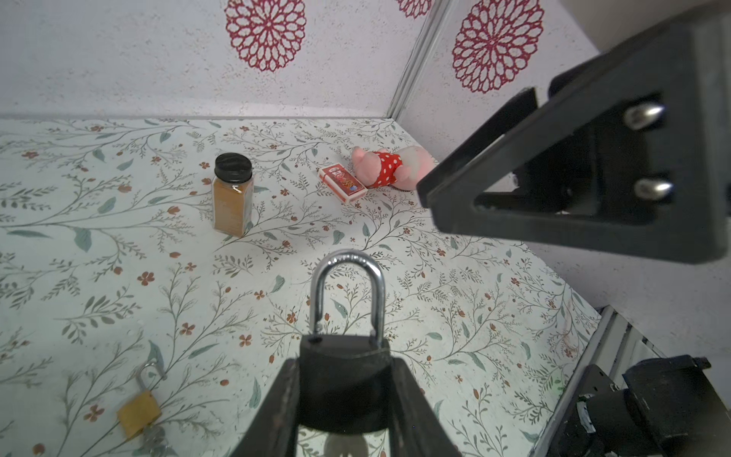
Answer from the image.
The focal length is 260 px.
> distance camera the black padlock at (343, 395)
8.2 cm.
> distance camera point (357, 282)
38.9 cm.
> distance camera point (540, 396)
36.4 cm.
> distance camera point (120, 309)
27.3 cm.
